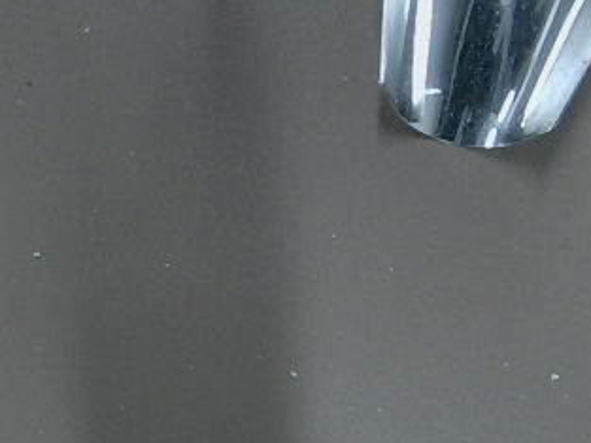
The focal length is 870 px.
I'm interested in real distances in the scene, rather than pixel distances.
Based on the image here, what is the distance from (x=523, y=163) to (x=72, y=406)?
211 millimetres

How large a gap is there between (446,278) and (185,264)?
0.350 feet

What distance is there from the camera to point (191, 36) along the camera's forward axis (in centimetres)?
36.1

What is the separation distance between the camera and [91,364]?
36.5 cm

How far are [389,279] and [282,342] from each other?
0.167ft

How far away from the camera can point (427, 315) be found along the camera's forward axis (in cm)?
35.4

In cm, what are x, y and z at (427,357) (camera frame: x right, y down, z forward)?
(5.3, 5.5, 35.4)

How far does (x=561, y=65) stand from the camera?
0.33m

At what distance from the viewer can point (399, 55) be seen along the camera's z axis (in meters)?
0.34

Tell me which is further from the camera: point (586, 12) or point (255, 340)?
point (255, 340)

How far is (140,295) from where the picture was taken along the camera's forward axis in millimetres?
363

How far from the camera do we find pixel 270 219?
1.176 ft

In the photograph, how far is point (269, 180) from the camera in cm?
35.9

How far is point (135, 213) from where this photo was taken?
363mm

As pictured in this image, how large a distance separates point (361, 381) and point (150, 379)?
88 millimetres

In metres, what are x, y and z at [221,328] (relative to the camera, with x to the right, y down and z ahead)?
(-0.030, 0.045, 0.360)

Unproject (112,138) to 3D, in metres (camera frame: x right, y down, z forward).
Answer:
(-0.077, -0.035, 0.363)

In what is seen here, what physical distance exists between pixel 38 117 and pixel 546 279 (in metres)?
0.22

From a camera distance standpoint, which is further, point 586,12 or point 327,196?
point 327,196

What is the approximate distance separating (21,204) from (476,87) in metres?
0.19
